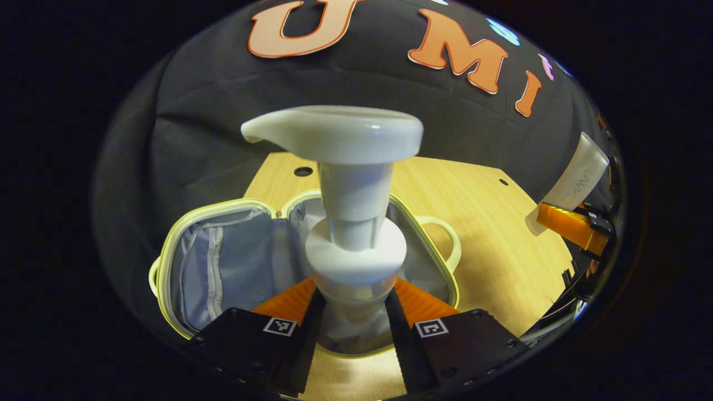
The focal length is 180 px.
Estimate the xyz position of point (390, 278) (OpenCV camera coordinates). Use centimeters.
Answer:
(1.7, 4.2, 8.0)

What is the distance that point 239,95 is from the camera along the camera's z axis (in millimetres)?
335

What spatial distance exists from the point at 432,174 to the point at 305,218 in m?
0.463

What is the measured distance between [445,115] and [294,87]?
49.3cm

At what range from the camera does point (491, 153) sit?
24.84 inches

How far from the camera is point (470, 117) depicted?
0.490 m

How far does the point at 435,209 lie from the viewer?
441mm

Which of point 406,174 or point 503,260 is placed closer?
point 503,260

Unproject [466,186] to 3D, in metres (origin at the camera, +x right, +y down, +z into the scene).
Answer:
(0.396, -0.070, 0.548)

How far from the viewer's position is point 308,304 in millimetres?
91

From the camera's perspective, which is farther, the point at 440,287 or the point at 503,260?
the point at 503,260

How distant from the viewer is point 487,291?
24.9cm

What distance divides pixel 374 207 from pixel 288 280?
7.40 inches

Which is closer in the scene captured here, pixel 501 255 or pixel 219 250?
pixel 219 250

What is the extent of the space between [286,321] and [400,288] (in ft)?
0.273

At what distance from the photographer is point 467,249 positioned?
0.339m

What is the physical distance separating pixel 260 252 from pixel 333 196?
23.8 cm

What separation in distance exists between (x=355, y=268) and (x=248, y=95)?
0.561m

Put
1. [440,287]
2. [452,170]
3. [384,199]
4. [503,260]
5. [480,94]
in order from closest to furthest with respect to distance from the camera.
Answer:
[384,199] → [440,287] → [503,260] → [480,94] → [452,170]

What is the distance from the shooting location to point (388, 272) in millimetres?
77

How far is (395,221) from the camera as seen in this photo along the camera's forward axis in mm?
340

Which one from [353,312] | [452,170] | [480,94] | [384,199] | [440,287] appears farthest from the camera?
[452,170]

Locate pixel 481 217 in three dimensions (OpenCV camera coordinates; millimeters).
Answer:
(373, 46, 433)
